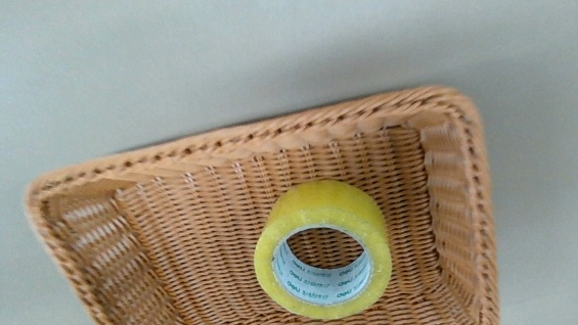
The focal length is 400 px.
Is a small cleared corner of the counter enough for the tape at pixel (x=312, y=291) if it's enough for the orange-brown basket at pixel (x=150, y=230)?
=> Yes
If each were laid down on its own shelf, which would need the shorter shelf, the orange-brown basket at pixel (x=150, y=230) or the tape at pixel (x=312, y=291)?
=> The tape
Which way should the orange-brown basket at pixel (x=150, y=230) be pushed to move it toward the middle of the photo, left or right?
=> Right
